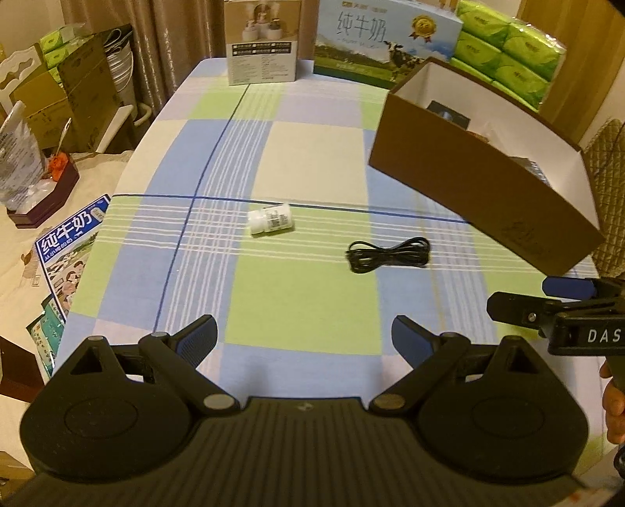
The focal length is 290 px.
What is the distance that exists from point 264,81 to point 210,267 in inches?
15.94

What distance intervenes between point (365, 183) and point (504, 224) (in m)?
0.197

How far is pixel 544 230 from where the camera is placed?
0.277 metres

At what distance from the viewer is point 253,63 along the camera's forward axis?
461 mm

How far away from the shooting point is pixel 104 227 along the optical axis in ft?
1.017

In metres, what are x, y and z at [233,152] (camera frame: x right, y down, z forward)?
(-0.102, -0.136, 0.390)

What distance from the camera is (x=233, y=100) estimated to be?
0.464m

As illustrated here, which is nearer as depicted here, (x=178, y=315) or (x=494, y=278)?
(x=178, y=315)

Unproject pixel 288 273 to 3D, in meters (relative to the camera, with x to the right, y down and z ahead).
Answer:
(-0.017, 0.025, 0.298)

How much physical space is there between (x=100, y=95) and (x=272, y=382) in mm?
1254

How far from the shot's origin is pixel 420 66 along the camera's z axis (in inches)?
15.13

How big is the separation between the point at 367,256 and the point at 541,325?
199 mm

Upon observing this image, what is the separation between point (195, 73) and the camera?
0.524 m

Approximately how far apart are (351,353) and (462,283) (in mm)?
159

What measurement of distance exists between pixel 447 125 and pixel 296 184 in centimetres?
19.9

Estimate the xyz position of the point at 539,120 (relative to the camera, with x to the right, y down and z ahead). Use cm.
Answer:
(41.7, -22.9, 35.6)

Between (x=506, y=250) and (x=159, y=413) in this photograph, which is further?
(x=506, y=250)

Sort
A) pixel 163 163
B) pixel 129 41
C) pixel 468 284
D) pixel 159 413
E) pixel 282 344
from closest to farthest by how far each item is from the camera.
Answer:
pixel 159 413 < pixel 282 344 < pixel 468 284 < pixel 163 163 < pixel 129 41

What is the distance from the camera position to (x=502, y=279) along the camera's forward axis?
311 mm

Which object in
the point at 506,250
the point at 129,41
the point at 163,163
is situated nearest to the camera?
the point at 506,250

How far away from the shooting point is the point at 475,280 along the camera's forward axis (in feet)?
1.009

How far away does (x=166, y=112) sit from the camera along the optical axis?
0.440 metres
